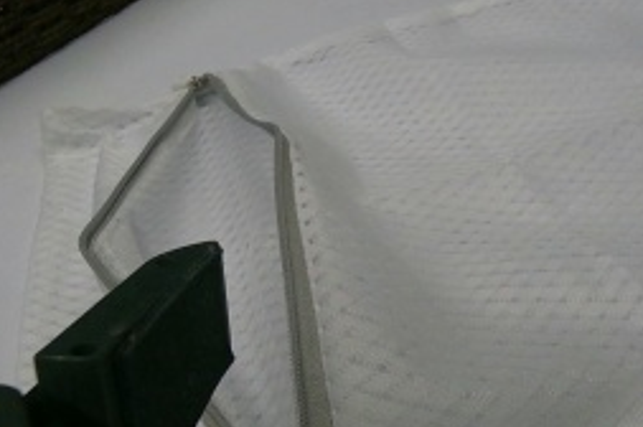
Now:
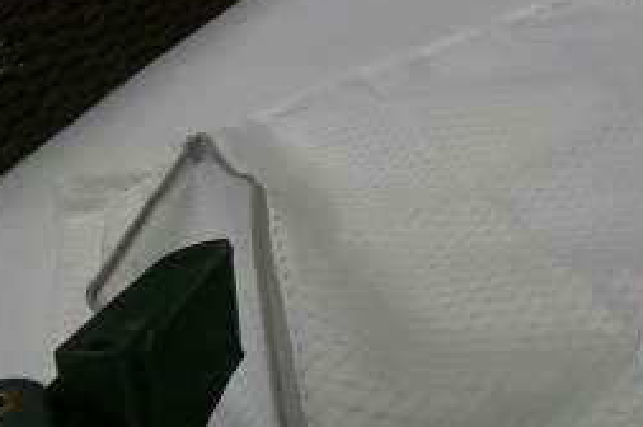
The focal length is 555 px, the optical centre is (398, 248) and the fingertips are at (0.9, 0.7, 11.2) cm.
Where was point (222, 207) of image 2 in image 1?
[230, 157]
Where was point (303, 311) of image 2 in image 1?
[330, 281]
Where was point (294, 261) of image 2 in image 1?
[320, 225]
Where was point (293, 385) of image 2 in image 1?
[317, 364]
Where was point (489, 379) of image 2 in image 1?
[527, 373]
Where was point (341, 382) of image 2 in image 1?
[371, 365]
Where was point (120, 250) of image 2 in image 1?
[118, 194]
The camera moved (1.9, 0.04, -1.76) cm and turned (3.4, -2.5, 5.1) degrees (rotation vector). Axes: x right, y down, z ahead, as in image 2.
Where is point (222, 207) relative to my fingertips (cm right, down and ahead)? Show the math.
Same point in image 1: (230, 157)
Lens distortion: small
Without the rotation = (230, 157) rotated by (-3.4, 2.5, -5.1) degrees = (251, 205)
Parallax in x = 251 - 222 = 29 px
Pixels from centre = 251 - 398 = -147 px
Depth = (focal length * move right - pixels from centre * move ahead) / parallax = (555 * 1.9 - (-147) * (-1.76)) / 29 = (1054.5 - 258.72) / 29 = 795.78 / 29 = 27.4 cm
Right of the camera = (x - centre x) * depth / focal length = (222 - 398) * 27.4 / 555 = -8.7 cm
Down from the camera = (y - centre y) * depth / focal length = (207 - 248) * 27.4 / 555 = -2.0 cm
Offset = (right, down, depth) - fingertips = (-8.7, -2.0, 27.4) - (0.9, 0.7, 11.2) = (-9.6, -2.7, 16.2) cm
Is that point where the fingertips would close? no
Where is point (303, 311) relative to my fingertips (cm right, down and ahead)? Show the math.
Same point in image 1: (330, 281)
Lens distortion: small
Without the rotation = (330, 281) rotated by (-3.4, 2.5, -5.1) degrees = (359, 319)
Parallax in x = 359 - 303 = 56 px
Pixels from centre = 359 - 398 = -39 px
Depth = (focal length * move right - pixels from centre * move ahead) / parallax = (555 * 1.9 - (-39) * (-1.76)) / 56 = (1054.5 - 68.64) / 56 = 985.86 / 56 = 17.6 cm
Right of the camera = (x - centre x) * depth / focal length = (303 - 398) * 17.6 / 555 = -3.0 cm
Down from the camera = (y - centre y) * depth / focal length = (311 - 248) * 17.6 / 555 = 2.0 cm
Offset = (right, down, depth) - fingertips = (-3.0, 2.0, 17.6) - (0.9, 0.7, 11.2) = (-3.9, 1.3, 6.4) cm
Is that point where the fingertips would close? no
